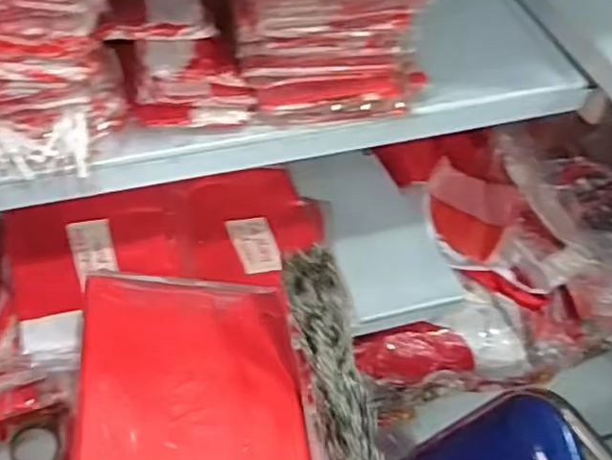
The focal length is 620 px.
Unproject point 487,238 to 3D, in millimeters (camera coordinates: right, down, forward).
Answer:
(289, 22, 1145)

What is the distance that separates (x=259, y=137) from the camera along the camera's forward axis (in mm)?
612

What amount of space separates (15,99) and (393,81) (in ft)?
1.135

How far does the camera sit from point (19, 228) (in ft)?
2.318

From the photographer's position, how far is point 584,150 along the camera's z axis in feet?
3.991

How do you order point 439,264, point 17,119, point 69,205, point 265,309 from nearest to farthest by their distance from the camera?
point 17,119, point 265,309, point 69,205, point 439,264

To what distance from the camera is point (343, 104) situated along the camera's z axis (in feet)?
2.052

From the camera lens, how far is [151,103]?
0.572 meters

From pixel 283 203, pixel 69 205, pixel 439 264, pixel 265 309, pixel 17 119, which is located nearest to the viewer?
pixel 17 119

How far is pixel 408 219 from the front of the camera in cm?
110.0

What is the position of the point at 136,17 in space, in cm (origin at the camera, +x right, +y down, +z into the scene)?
(-16.4, -20.0, 60.6)

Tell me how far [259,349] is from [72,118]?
0.852 feet

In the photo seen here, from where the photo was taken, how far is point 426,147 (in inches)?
45.32

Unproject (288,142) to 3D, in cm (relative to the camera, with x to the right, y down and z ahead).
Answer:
(-2.2, -8.1, 62.2)

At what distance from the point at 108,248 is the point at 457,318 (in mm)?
590

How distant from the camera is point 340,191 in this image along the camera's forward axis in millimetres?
1106

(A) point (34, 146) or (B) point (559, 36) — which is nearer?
(A) point (34, 146)

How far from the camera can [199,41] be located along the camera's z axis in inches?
24.52

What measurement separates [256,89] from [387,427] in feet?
3.524

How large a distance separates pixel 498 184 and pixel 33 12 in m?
0.880

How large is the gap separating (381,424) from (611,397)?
0.632 m

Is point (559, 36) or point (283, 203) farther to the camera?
point (283, 203)

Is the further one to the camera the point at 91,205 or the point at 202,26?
the point at 91,205
